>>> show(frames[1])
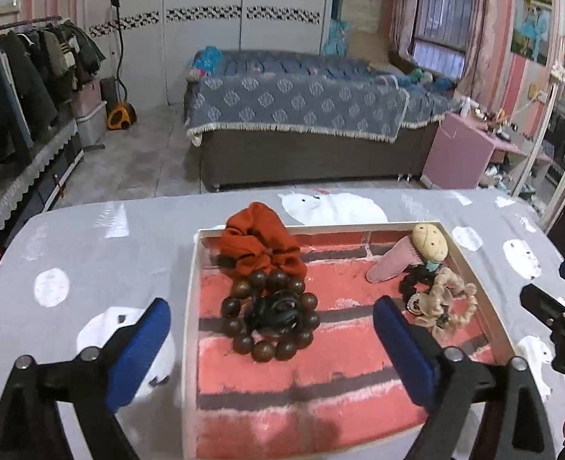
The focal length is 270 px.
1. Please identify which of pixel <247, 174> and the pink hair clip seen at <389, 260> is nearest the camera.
pink hair clip seen at <389, 260>
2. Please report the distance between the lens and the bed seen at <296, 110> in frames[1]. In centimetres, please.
138
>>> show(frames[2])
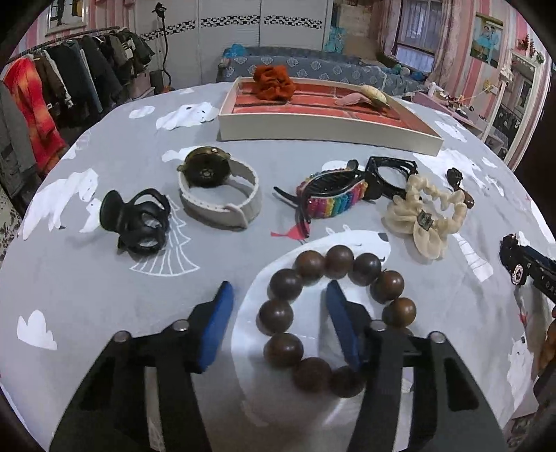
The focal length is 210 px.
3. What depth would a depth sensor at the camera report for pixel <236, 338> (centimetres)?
11
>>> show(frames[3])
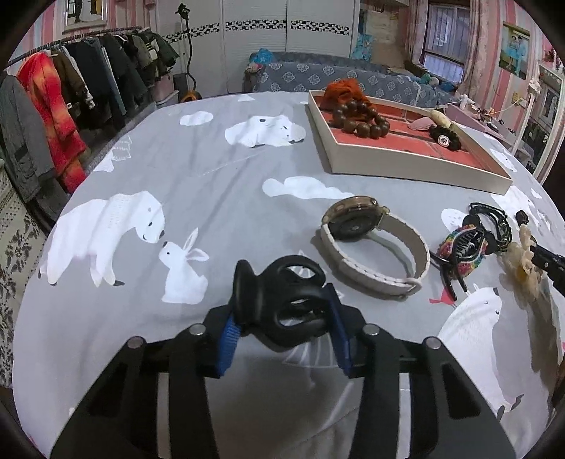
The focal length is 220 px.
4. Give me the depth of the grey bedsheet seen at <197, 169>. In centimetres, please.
22
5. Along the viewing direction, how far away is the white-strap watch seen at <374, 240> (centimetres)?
16
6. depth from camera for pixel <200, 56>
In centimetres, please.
230
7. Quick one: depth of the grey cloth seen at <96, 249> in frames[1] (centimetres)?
29
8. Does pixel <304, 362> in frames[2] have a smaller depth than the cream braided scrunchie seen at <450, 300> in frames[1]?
Yes
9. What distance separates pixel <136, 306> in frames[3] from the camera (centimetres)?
12
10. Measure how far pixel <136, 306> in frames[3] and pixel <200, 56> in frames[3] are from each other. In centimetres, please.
364
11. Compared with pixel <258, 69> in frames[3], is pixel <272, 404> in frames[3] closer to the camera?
Yes
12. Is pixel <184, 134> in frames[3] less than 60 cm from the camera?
Yes
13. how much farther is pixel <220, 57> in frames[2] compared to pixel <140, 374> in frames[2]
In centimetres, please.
240
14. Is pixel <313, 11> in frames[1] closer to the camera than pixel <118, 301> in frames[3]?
No
